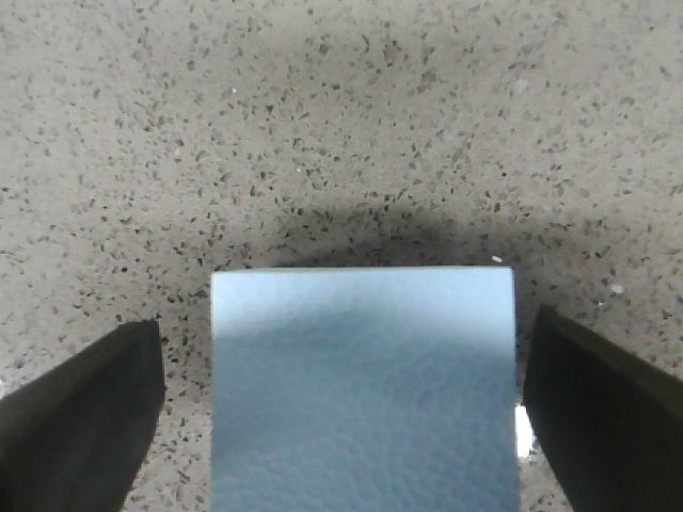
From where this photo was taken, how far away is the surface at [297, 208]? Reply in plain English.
Close to 16.8 centimeters.
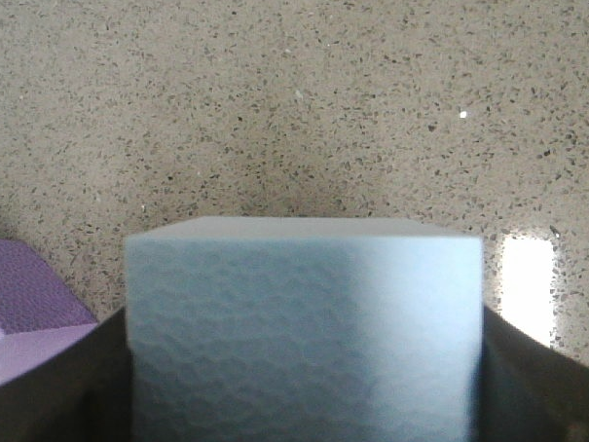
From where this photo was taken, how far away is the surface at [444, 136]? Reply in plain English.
Close to 21.9 centimeters.
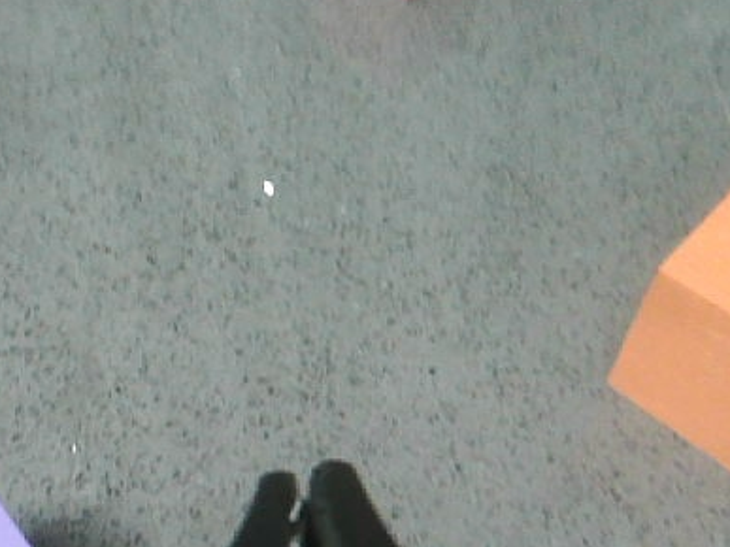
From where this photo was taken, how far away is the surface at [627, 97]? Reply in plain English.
Close to 42.6 centimeters.
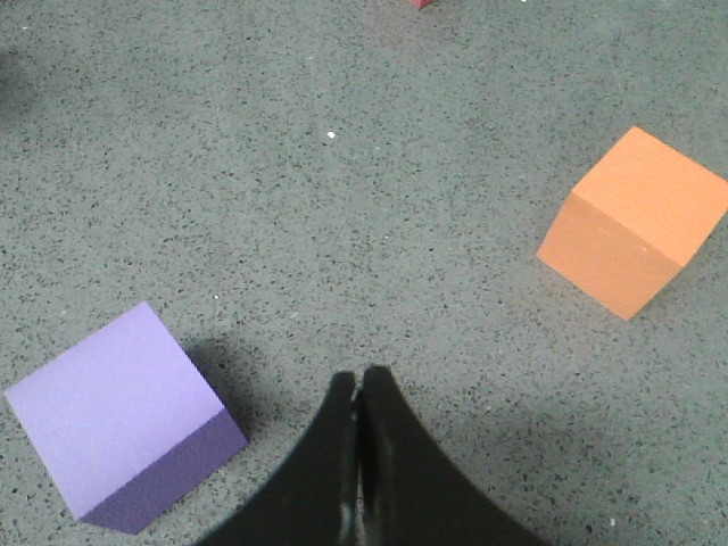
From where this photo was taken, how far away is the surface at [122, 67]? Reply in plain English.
Close to 38.9 centimeters.
